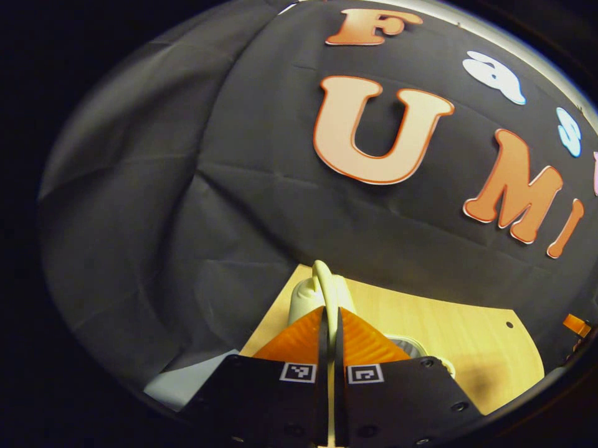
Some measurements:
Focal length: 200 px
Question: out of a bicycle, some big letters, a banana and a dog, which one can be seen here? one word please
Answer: letters

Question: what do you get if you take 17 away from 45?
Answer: 45 minus 17 is 28.

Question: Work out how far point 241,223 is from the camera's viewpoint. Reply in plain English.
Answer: I'd say 27.9 inches.

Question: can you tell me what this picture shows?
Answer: a gripper with orange fingers reaches over a light wooden table, with a black cloth behind it that has big decorative letters on it.

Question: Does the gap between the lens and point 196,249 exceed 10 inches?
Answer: Yes.

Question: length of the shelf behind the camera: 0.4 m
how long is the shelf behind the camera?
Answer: 0.4 m

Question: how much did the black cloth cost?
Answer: i can't tell what the cloth cost from a photo.

